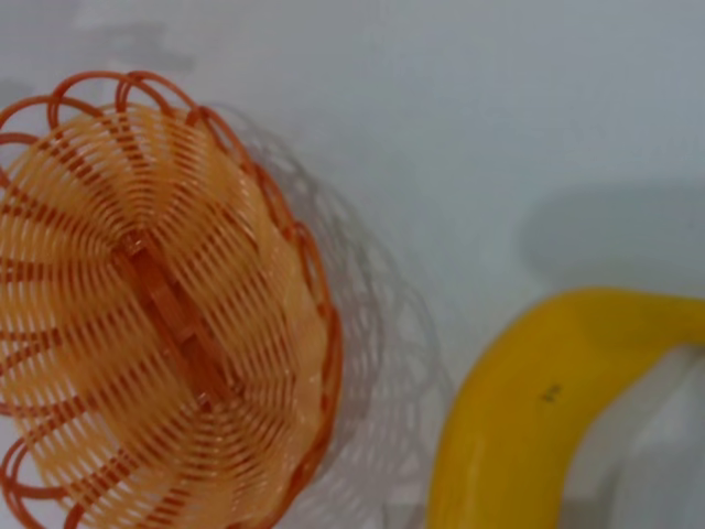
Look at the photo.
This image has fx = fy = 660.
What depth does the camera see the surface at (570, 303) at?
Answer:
20.2 cm
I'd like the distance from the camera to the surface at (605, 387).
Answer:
20.2 cm
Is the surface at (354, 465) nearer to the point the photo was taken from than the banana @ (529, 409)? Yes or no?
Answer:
no
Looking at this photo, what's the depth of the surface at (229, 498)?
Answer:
21.3 cm
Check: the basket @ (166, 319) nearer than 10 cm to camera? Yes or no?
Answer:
no
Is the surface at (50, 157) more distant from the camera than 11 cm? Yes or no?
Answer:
yes
